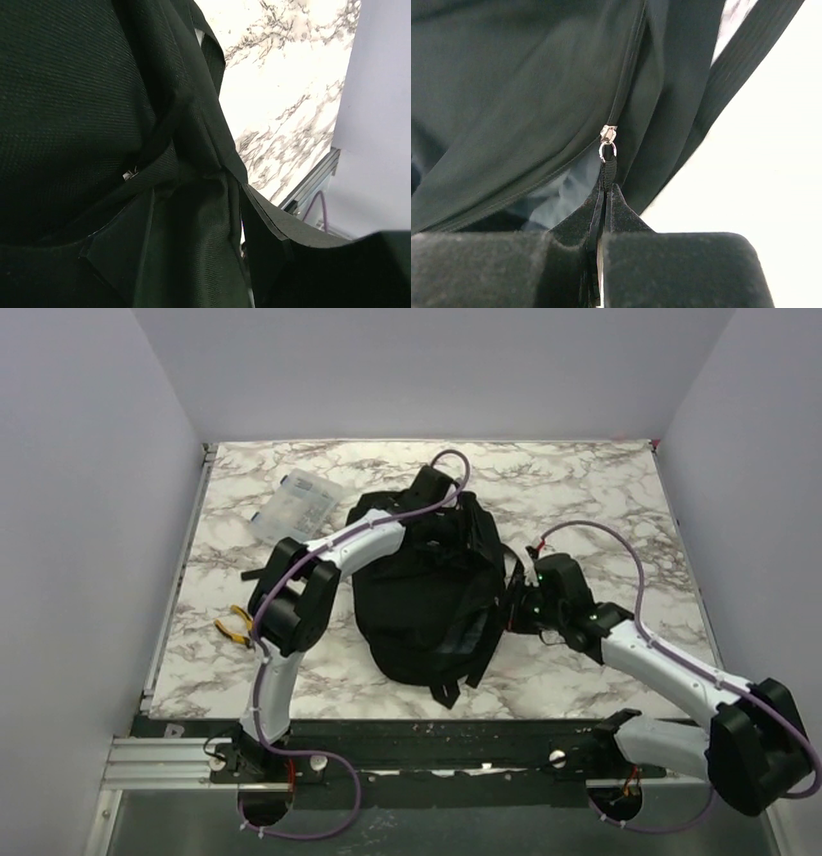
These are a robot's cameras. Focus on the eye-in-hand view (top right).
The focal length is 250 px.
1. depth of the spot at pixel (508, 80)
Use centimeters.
20.7 centimetres
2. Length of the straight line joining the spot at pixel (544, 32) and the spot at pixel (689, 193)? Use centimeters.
17.0 centimetres
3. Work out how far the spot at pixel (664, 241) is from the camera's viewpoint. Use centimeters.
3.3 centimetres
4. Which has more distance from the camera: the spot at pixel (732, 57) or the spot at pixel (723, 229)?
the spot at pixel (723, 229)
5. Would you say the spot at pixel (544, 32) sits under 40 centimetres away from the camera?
yes
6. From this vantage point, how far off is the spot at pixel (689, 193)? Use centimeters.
20.3 centimetres
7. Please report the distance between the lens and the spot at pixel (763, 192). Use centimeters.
17.8 centimetres
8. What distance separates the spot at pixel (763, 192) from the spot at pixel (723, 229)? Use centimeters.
4.2 centimetres
